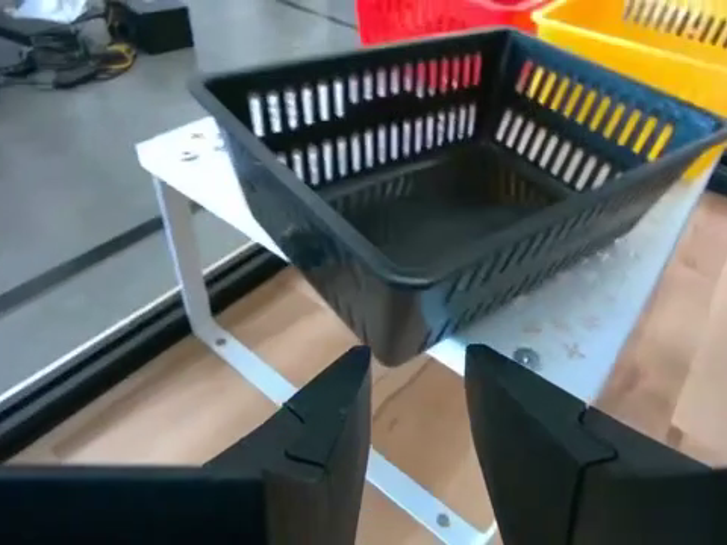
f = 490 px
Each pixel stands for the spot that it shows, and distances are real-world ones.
**Question:** Length of the straight line joining the spot at (144, 133) and the spot at (415, 473)?
**Answer:** 2.183 m

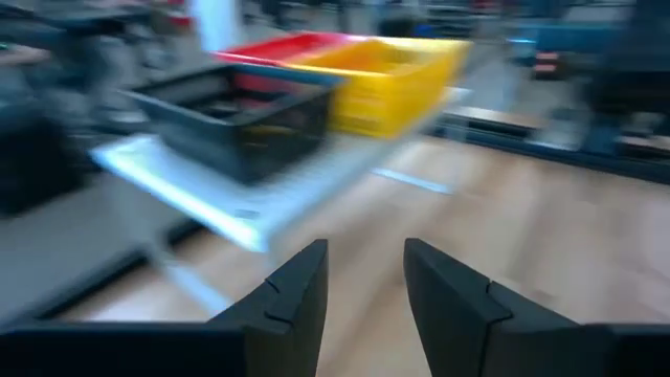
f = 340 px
**Question:** Length of the straight line joining the spot at (344, 281) and the spot at (74, 306)?
**Answer:** 0.262 m

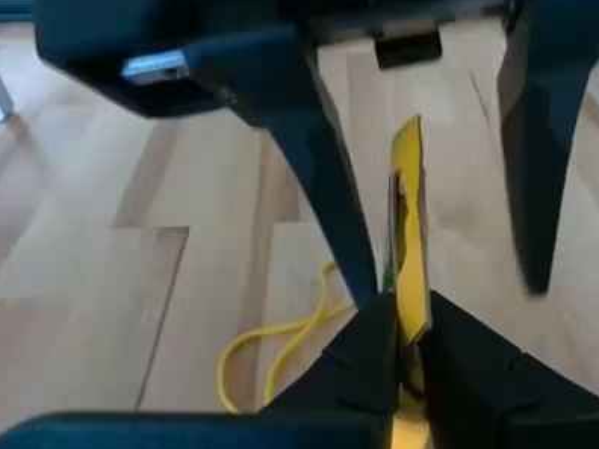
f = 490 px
**Question:** Length of the straight line joining the spot at (295, 183) and the spot at (34, 292)?
**Answer:** 0.139 m

